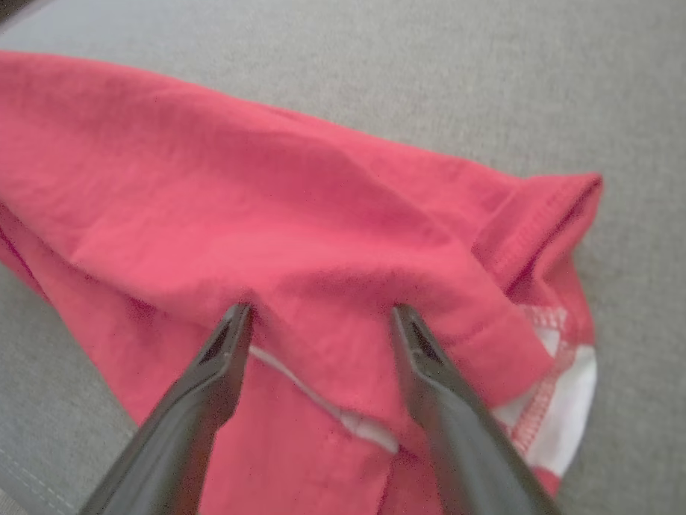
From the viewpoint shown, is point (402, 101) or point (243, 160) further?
point (402, 101)

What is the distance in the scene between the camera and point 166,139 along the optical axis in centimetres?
15.5

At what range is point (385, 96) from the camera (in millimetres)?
192

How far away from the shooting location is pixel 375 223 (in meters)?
0.14

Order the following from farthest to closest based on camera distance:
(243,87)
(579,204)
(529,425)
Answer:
(243,87) > (579,204) > (529,425)

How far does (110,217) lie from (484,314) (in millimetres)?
147

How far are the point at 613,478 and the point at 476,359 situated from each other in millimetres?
49

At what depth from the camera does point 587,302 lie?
0.13 metres

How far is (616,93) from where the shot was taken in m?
0.17

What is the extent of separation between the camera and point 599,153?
0.15m

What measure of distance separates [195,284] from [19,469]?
0.13 m

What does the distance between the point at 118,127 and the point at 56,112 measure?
1.23 inches

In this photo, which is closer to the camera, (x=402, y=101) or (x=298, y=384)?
(x=298, y=384)

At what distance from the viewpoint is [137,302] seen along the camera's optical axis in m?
0.15

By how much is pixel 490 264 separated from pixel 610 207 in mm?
50

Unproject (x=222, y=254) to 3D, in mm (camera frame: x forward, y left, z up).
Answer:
(132, 44, 1)

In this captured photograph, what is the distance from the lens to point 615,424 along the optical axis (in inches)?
4.26

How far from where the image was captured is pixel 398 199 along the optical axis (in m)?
0.14

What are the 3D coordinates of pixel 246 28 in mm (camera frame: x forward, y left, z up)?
(259, 67, 158)

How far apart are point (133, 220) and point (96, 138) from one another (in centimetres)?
4.6

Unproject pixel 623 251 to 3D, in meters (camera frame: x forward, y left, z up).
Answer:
(0.132, -0.097, 0.002)

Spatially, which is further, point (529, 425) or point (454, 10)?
point (454, 10)

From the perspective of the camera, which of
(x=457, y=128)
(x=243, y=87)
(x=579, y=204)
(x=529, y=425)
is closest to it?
(x=529, y=425)
